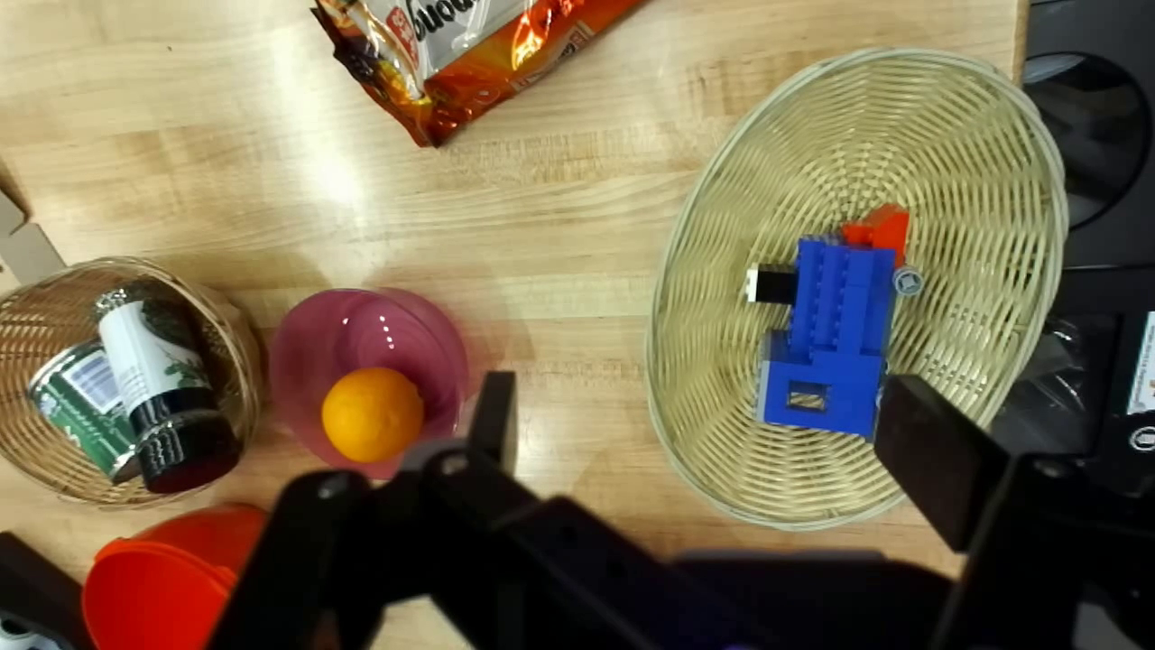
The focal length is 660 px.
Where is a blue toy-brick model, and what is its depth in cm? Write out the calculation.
Location: (840, 343)
Opposite edges: (812, 427), (842, 243)
Apparent span = √((842 - 812)² + (427 - 243)²) = 186 px
Physical span ≈ 8.6 cm
Distance = focal length × physical span / apparent span = 660 × 8.6 / 186 = 30.5 cm
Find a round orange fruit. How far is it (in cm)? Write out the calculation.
Location: (371, 414)
Opposite edges: (320, 416), (425, 416)
Apparent span = 425 - 320 = 105 px
Physical span ≈ 5.7 cm
Distance = focal length × physical span / apparent span = 660 × 5.7 / 105 = 35.8 cm
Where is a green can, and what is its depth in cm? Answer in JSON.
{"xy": [87, 406], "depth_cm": 39.3}
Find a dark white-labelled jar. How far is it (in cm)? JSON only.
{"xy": [158, 369], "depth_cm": 37.8}
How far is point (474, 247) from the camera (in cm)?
38.7
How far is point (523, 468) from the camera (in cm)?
42.8
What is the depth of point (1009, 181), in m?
0.286
